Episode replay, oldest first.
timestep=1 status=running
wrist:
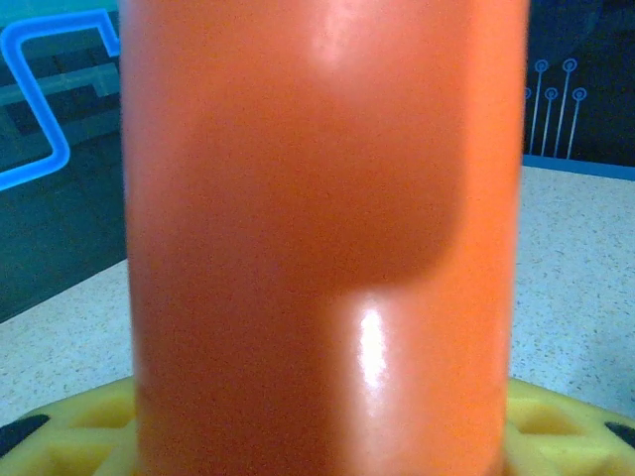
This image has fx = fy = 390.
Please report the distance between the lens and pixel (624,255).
approx. 37.2 centimeters
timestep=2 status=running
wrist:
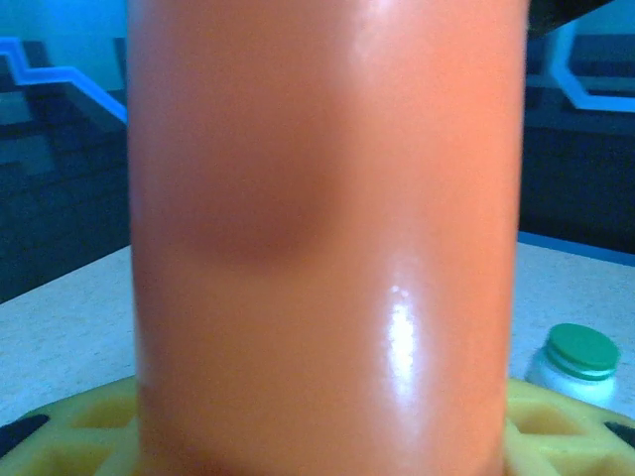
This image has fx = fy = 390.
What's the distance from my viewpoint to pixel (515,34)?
approx. 4.8 centimeters
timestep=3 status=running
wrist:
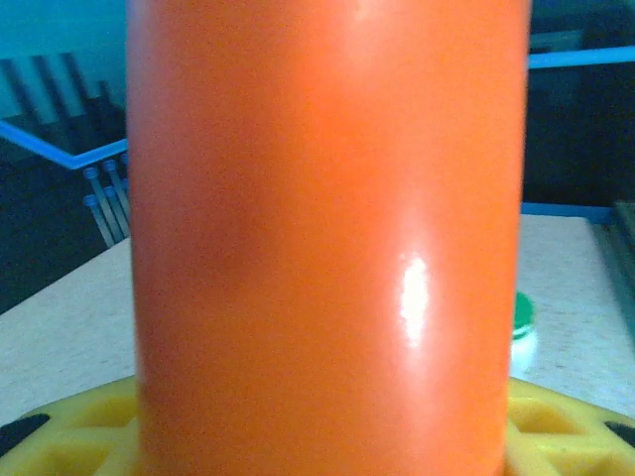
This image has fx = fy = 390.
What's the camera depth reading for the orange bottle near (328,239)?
approx. 4.3 centimeters
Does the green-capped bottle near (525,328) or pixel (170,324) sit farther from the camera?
the green-capped bottle near (525,328)
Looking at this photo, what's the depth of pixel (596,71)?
approx. 51.1 centimeters
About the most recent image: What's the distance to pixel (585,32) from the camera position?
approx. 49.8 centimeters
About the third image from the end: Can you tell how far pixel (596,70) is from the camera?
approx. 51.3 centimeters
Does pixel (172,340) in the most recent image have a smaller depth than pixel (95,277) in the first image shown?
yes
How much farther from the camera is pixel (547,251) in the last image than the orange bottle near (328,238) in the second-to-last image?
43.9 centimeters
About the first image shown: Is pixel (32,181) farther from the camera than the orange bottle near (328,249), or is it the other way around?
pixel (32,181)
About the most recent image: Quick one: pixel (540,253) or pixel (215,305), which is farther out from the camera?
pixel (540,253)
